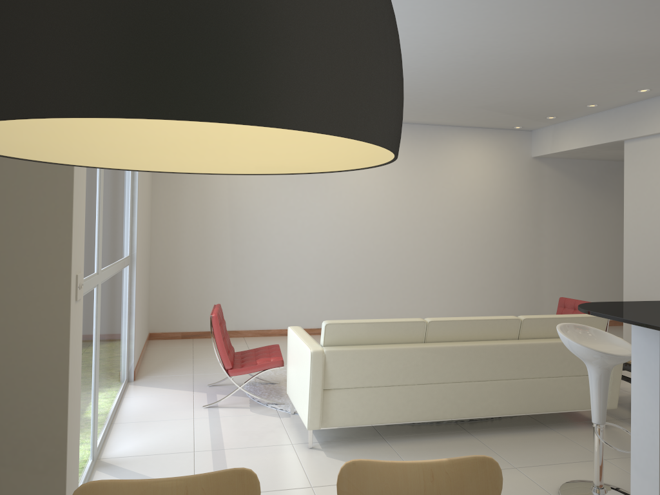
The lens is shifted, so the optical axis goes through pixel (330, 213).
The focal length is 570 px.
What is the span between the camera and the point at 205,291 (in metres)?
7.99

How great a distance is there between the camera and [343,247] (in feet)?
27.8

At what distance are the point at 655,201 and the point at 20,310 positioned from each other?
6.96m

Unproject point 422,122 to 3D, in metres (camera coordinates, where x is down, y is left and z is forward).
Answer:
(-1.39, -1.41, 8.71)

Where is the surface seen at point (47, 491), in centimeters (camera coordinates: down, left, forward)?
(105, 107, 216)

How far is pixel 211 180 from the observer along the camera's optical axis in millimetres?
8033

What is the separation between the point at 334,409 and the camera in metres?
4.08

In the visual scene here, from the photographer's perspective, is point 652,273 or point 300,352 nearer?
point 300,352

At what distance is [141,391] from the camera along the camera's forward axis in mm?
5424

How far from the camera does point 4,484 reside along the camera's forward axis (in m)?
2.12

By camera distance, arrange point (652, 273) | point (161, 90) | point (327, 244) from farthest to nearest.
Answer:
point (327, 244)
point (652, 273)
point (161, 90)

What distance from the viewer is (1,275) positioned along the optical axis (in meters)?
2.13

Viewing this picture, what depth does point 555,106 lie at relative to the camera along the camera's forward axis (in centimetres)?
737

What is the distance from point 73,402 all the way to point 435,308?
23.2 feet

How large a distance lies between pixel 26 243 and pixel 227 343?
318cm

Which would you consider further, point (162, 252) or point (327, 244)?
point (327, 244)

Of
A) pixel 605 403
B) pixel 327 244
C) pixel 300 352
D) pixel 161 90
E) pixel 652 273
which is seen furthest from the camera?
pixel 327 244

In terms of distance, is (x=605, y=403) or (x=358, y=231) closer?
(x=605, y=403)

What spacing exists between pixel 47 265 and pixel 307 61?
6.41 ft

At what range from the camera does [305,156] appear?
1050mm

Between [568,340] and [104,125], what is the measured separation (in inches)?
121

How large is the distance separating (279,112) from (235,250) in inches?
303

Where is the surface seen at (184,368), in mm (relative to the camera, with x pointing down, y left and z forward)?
(1710, 1609, 6287)
